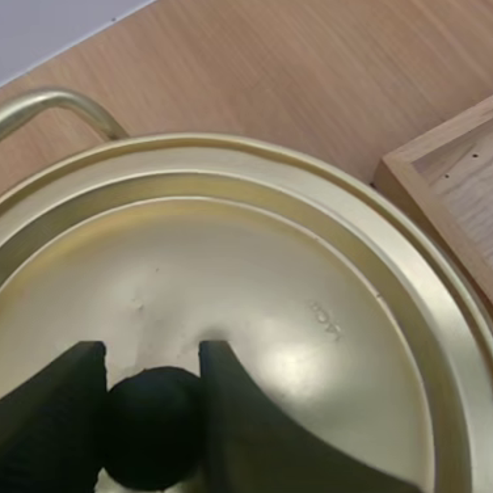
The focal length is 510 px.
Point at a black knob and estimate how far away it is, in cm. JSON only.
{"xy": [155, 430], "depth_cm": 10.9}
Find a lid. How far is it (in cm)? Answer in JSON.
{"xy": [316, 302], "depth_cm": 14.2}
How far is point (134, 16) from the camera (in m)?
0.274
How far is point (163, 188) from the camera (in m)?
0.158
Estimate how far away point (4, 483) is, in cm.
6.9
